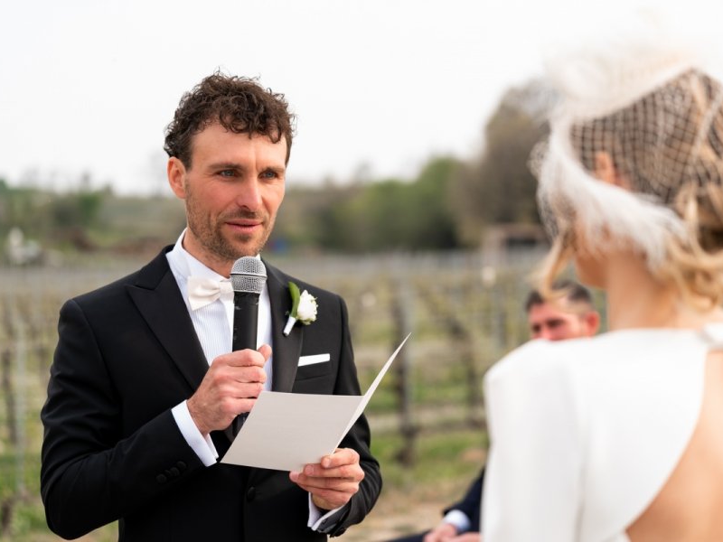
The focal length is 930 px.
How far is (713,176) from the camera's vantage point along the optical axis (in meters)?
1.39

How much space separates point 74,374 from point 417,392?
11.5 m

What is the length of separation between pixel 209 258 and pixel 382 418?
9.03 m

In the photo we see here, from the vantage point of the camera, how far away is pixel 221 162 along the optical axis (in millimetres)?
2601

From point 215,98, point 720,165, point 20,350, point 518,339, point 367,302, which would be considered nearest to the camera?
point 720,165

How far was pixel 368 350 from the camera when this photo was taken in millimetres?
18112

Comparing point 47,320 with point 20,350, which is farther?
point 47,320

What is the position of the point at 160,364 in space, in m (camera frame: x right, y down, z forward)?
(-0.54, 0.25, 2.47)

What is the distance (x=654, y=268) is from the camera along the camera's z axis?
1395mm

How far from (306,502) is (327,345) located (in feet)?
1.54

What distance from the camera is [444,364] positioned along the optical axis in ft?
45.0

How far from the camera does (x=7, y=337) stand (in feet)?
46.5

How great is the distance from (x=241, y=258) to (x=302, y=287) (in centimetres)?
44

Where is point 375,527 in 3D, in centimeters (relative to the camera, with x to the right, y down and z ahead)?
(12, 227, 817)

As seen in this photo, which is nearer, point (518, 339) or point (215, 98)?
point (215, 98)

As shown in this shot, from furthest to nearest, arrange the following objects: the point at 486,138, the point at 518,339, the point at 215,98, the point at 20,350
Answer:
the point at 486,138, the point at 518,339, the point at 20,350, the point at 215,98

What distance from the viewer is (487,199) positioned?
5731 cm

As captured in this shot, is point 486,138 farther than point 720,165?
Yes

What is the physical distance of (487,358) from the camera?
1324 centimetres

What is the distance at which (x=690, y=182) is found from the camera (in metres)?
1.39

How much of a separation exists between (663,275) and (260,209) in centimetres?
146

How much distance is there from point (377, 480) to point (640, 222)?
5.42ft

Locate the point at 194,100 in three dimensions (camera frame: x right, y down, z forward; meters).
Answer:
(-0.48, -0.49, 2.68)
